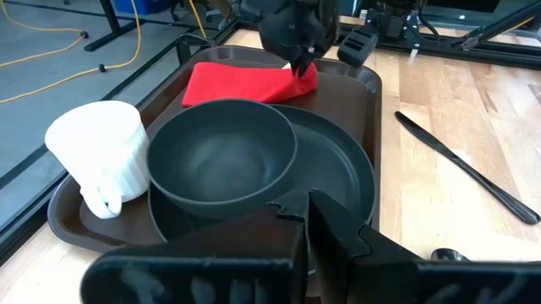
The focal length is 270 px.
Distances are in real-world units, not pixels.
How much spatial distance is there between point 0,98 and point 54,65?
435mm

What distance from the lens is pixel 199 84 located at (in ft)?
1.56

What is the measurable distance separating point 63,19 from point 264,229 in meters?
3.42

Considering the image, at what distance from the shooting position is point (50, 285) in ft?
0.82

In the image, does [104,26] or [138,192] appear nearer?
[138,192]

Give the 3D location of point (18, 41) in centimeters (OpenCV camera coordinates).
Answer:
(-209.8, -92.8, 223.6)

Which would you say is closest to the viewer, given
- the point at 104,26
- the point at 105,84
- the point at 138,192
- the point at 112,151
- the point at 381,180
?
the point at 112,151

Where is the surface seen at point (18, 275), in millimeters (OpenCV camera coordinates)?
(-239, 114, 255)

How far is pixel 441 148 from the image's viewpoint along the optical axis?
0.39 meters

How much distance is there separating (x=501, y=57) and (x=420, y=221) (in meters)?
0.48

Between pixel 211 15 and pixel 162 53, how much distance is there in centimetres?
64.9

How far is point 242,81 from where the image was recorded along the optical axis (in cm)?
48.3

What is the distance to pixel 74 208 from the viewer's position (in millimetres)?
302

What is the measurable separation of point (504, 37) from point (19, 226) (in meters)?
0.93

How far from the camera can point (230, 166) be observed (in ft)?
1.09

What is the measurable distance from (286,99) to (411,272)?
1.434 feet

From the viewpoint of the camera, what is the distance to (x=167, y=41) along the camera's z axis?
7.599 ft

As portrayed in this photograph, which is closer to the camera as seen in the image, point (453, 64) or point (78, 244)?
point (78, 244)

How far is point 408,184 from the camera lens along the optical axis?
1.139 feet

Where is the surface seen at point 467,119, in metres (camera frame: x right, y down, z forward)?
(0.314, -0.056, 0.438)

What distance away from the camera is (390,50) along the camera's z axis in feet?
1.95

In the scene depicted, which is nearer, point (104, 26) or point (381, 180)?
point (381, 180)

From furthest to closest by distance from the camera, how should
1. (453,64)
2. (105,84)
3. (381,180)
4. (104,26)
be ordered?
(104,26)
(105,84)
(453,64)
(381,180)
